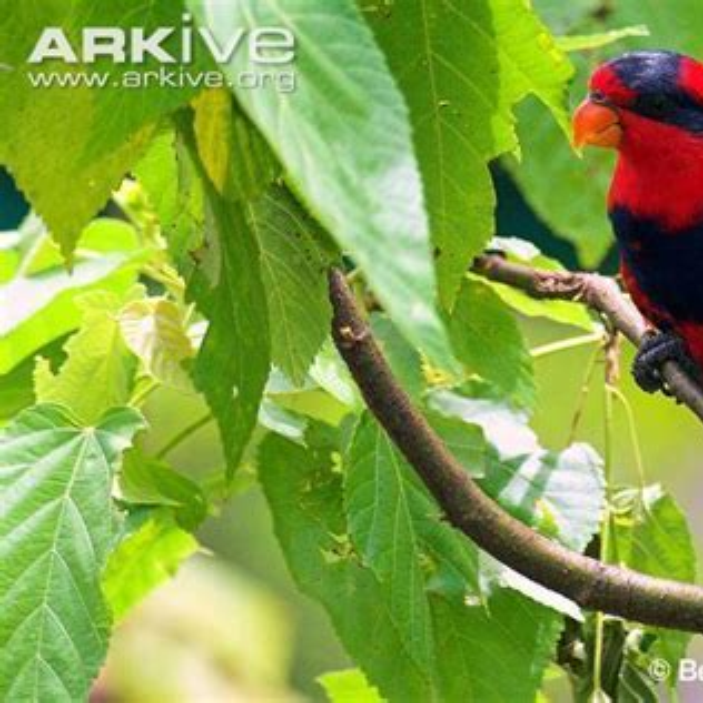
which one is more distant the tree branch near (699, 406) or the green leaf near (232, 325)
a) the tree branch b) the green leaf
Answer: a
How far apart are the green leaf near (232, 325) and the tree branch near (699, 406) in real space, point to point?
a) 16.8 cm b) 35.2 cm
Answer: b
